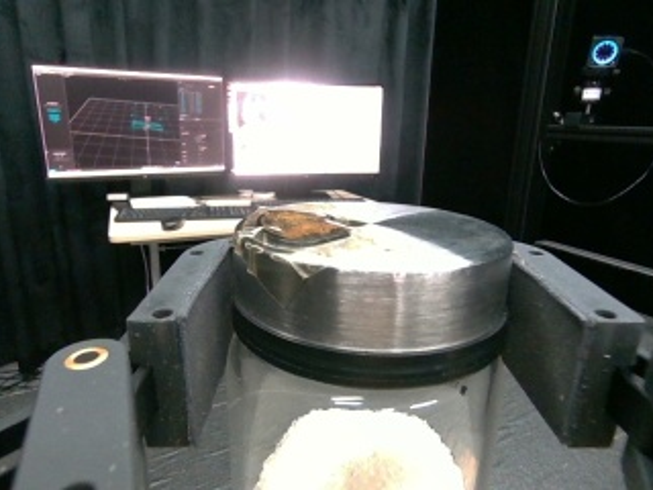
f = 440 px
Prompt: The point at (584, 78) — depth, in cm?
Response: 114.7 cm

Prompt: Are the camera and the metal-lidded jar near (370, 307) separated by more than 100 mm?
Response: No

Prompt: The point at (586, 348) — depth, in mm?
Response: 71 mm

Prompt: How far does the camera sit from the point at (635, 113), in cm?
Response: 111.5 cm

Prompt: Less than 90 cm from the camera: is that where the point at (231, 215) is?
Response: No

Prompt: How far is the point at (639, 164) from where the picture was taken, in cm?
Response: 106.9 cm

